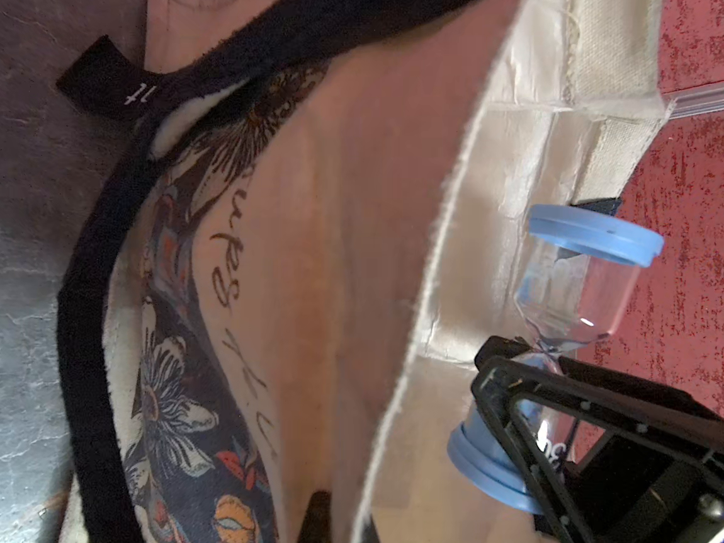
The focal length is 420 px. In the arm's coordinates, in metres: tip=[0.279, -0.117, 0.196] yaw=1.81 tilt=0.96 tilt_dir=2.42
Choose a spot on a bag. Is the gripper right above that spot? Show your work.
Bag: at (221, 198)
Going straight down, the gripper lands at: (287, 486)
Error right in the image: about 0.003 m
Error up in the image: about 0.072 m
Image right, in the arm's axes = (cos(yaw), sin(yaw)) = (cos(1.81), sin(1.81)) = (-0.237, 0.972)
Image up, in the arm's axes = (-sin(yaw), cos(yaw)) = (-0.972, -0.237)
Move = error right * image right + error up * image up = 0.003 * (-0.237, 0.972) + 0.072 * (-0.972, -0.237) = (-0.071, -0.014) m
Goal = tip + move = (0.279, -0.117) + (-0.071, -0.014) = (0.208, -0.131) m
Length of the move = sqrt((-0.071)^2 + (-0.014)^2) = 0.072 m
Lined up (within 0.02 m)? 0.072 >= 0.02, so no
